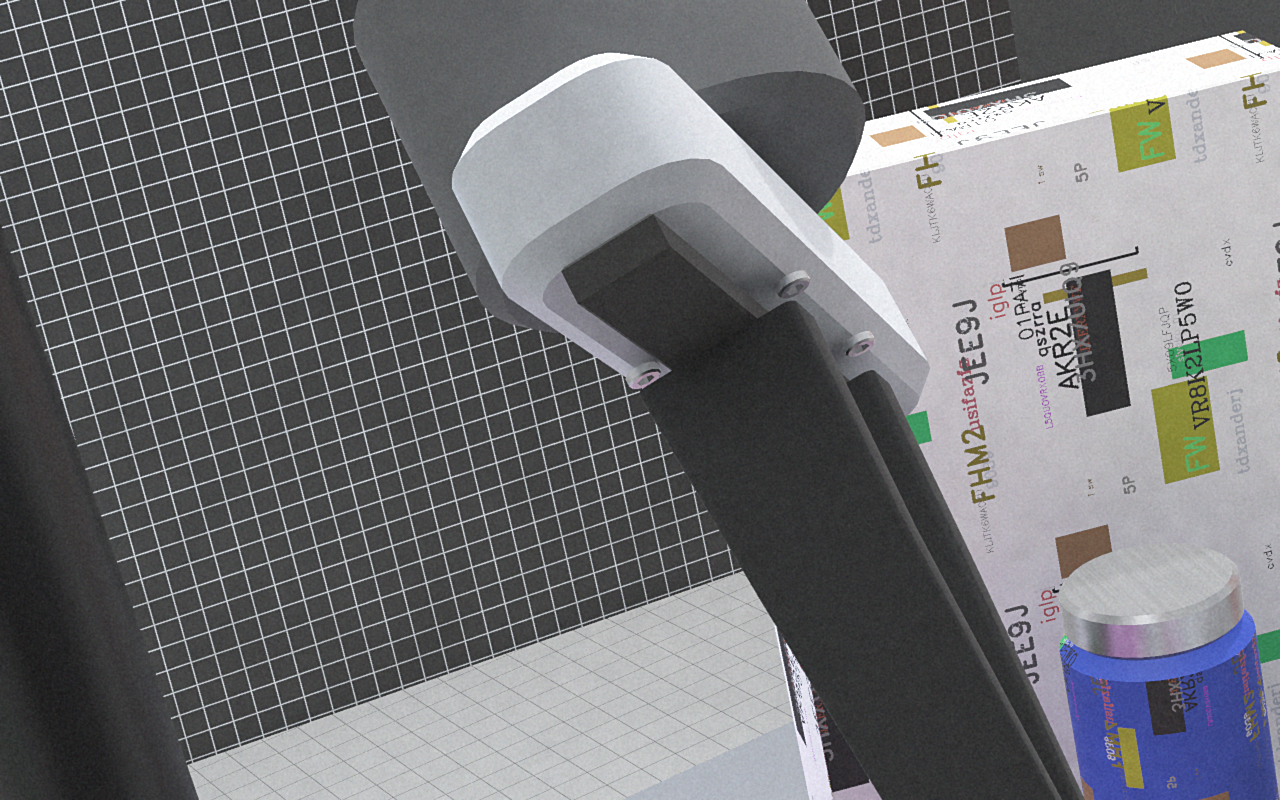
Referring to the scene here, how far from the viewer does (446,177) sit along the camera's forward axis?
420 millimetres

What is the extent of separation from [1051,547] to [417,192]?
2.217 metres

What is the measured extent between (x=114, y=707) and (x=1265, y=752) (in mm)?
356

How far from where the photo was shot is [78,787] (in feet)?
2.574

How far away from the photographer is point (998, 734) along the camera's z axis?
1.243 ft

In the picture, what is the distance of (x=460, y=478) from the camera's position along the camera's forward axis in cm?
322.2

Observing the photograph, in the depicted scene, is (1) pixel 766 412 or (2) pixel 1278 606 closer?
(1) pixel 766 412

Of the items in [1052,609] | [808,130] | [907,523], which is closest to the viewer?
[907,523]

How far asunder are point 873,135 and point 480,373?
227.7 cm

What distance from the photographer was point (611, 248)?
36.4 centimetres

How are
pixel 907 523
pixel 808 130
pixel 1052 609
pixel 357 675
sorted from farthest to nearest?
pixel 357 675, pixel 1052 609, pixel 808 130, pixel 907 523

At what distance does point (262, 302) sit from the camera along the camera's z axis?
3087 millimetres

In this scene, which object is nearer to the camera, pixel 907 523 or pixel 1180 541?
pixel 907 523

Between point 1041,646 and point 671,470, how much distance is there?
2355 millimetres

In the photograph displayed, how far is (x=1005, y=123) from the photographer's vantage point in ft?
3.016

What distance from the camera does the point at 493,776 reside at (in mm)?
3011

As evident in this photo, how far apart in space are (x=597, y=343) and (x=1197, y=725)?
1.733 feet

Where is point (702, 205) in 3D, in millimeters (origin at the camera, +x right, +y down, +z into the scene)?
(8, -25, 368)

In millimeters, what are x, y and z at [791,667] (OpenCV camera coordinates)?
(52, 91, 988)

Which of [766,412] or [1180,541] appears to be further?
[1180,541]

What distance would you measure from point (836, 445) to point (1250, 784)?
1.783ft

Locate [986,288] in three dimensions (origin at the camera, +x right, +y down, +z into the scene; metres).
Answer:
(0.110, -0.036, 0.921)

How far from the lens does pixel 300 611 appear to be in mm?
3192
